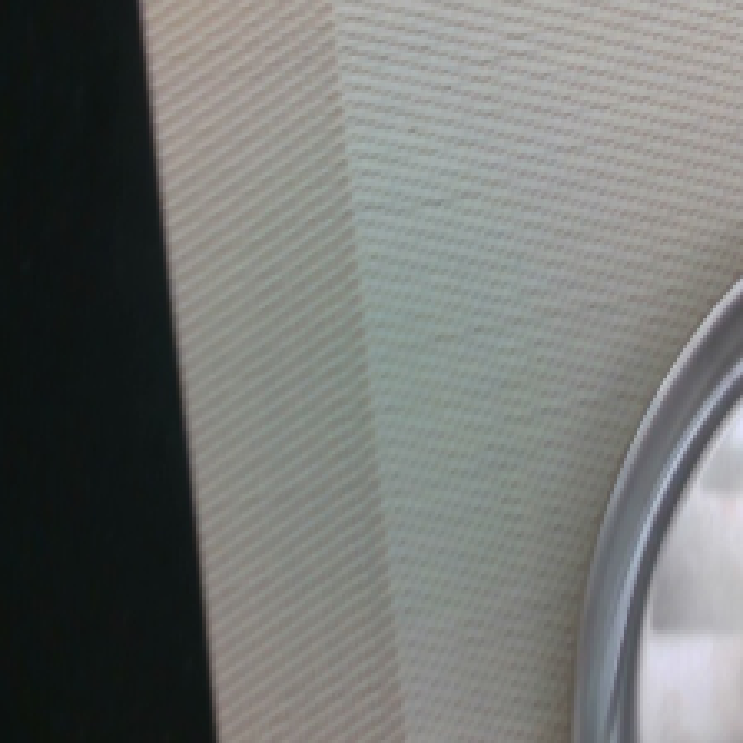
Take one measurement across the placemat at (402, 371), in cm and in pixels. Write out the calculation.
True size ≈ 11.0 cm
Edges: (184, 371), (665, 371)
Size in pixels = 665 - 184 = 481 px
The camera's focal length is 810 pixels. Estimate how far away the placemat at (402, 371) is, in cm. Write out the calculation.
Depth = focal length · true size / size in pixels = 810 · 11.0 / 481 = 18.5 cm
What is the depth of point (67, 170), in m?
0.186
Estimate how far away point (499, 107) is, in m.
0.188
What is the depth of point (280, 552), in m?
0.185
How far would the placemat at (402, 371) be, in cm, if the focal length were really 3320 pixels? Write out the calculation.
Depth = focal length · true size / size in pixels = 3320 · 11.0 / 481 = 75.9 cm
